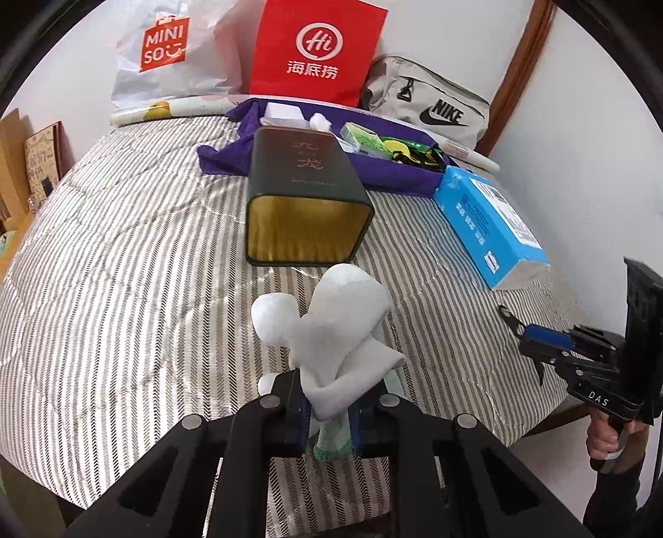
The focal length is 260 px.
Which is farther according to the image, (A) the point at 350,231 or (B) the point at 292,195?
(A) the point at 350,231

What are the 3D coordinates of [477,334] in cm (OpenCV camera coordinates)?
(13.6, 4.2, 19.8)

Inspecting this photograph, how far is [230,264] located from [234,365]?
7.5 centimetres

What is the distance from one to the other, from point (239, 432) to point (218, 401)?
0.244 feet

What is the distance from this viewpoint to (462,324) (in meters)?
0.199

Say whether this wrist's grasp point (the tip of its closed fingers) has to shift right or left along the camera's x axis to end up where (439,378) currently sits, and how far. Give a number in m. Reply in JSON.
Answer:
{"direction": "right", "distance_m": 0.082}

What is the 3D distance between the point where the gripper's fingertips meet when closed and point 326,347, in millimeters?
32

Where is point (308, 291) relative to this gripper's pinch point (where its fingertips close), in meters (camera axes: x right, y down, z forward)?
(-0.013, -0.032, 0.048)

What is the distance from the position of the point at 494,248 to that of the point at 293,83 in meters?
0.453

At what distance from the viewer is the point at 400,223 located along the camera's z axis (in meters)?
0.259

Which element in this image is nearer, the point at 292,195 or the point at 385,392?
the point at 385,392

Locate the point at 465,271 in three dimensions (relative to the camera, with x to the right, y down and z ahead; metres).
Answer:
(0.146, -0.017, 0.240)

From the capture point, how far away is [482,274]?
0.796 feet

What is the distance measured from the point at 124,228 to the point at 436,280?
0.289m

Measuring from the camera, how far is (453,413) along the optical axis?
0.491 feet

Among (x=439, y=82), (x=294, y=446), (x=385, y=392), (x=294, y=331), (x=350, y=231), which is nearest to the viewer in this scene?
(x=294, y=446)

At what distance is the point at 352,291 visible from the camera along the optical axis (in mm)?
116

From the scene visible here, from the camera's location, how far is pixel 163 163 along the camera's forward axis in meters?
0.232

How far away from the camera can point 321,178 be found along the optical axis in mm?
153

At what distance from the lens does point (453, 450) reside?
0.191 feet

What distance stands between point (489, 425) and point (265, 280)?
20.7 centimetres

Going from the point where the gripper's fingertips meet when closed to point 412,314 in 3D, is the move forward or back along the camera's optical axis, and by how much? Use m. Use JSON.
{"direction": "forward", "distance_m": 0.061}

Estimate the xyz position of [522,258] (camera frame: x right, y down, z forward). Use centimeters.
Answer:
(18.7, -2.9, 19.0)

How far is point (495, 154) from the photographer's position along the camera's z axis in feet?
2.051

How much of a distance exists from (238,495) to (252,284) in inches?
5.63

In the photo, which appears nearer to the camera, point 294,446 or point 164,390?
point 294,446

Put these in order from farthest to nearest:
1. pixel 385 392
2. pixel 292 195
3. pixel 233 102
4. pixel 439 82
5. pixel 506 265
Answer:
1. pixel 439 82
2. pixel 233 102
3. pixel 506 265
4. pixel 292 195
5. pixel 385 392
